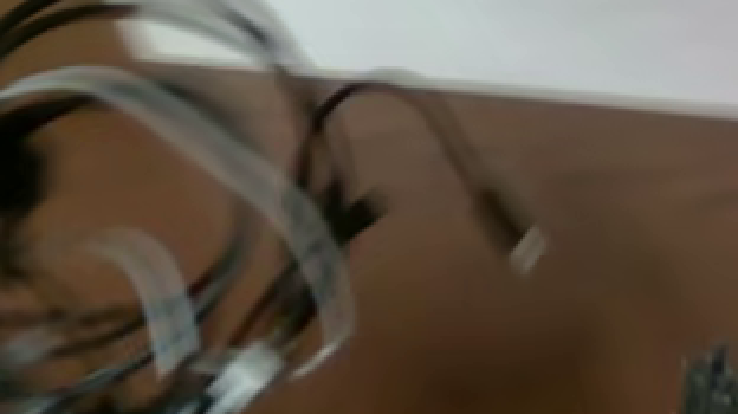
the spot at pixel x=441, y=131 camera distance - 68 centimetres
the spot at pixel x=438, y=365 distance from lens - 47 centimetres
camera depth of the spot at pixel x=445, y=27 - 69 centimetres
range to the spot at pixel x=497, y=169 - 61 centimetres
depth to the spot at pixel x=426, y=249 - 56 centimetres
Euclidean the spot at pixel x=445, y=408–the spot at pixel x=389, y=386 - 4 centimetres
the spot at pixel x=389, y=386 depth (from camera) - 47 centimetres
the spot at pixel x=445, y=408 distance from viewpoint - 45 centimetres
